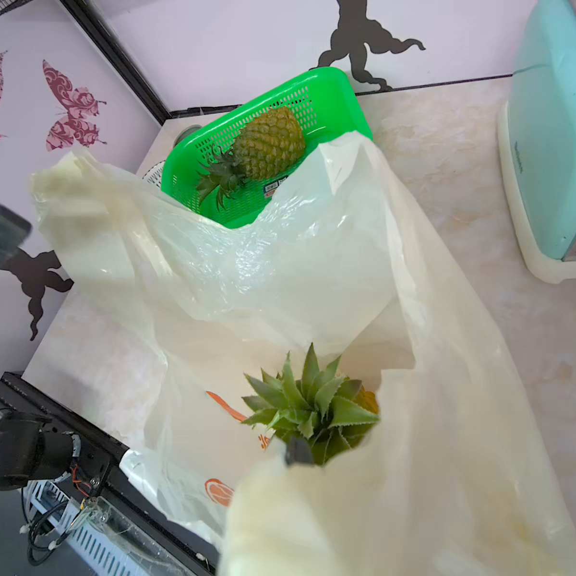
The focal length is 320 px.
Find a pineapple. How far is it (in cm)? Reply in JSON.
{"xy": [269, 147], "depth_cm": 57.2}
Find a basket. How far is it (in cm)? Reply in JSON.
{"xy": [319, 99], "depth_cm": 59.7}
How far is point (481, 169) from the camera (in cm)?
48.3
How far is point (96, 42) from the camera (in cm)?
75.4
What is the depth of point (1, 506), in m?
0.560
